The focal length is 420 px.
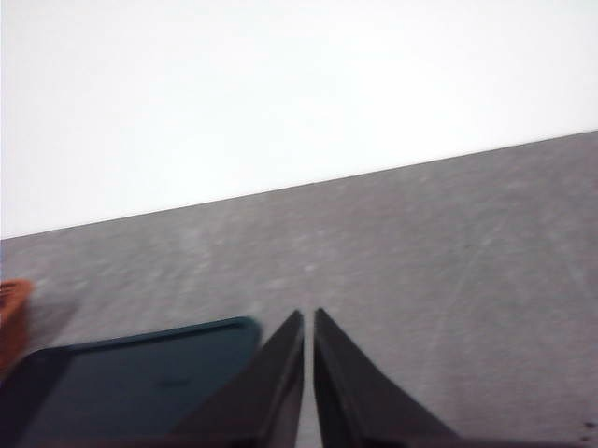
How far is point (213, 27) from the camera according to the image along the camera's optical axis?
64.8 cm

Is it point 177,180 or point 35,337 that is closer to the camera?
point 35,337

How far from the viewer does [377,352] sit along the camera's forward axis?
37.7 cm

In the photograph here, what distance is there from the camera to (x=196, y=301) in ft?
1.653

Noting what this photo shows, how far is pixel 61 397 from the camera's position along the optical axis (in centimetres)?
39.9

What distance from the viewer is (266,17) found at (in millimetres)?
640

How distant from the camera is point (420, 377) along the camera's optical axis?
1.129ft

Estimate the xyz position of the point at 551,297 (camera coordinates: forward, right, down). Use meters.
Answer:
(0.394, 0.228, 0.069)

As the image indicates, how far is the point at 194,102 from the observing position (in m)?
0.698

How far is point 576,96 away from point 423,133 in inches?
9.72

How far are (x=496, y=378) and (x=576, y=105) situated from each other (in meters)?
0.561

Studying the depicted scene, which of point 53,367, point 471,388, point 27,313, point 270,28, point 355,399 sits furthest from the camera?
point 270,28

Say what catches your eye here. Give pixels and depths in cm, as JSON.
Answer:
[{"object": "dark plate", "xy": [140, 372], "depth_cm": 40.7}]

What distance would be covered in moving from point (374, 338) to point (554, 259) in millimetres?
214

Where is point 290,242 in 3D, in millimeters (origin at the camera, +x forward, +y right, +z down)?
(589, -23, 27)

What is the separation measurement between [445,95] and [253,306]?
0.467 m

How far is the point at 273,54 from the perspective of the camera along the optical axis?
0.663m

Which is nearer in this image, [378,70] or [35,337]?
[35,337]
